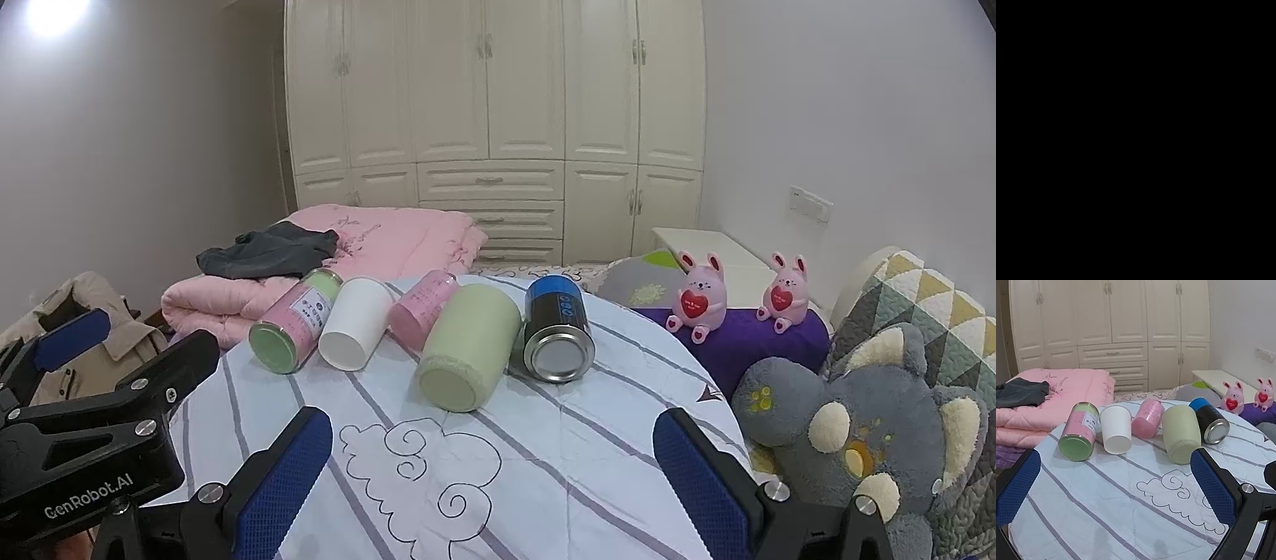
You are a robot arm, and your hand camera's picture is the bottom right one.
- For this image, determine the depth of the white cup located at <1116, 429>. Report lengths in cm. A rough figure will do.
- 34 cm
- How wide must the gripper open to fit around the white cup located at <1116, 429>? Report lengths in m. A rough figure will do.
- 0.06 m
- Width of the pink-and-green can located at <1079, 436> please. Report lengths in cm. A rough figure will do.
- 6 cm
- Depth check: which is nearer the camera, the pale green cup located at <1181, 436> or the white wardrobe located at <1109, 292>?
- The pale green cup
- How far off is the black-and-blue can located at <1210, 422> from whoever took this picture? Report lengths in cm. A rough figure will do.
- 33 cm
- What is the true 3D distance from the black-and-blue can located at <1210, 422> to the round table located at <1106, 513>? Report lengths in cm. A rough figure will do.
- 26 cm
